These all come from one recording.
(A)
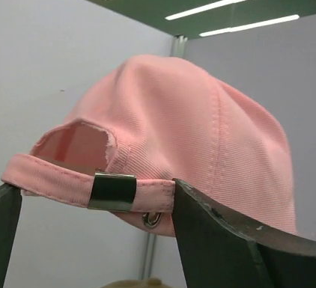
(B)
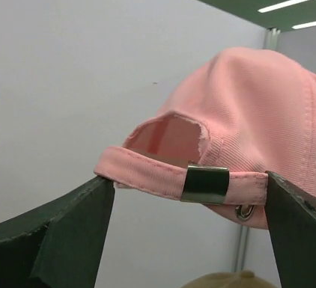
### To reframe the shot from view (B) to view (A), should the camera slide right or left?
Right.

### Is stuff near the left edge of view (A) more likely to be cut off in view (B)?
No.

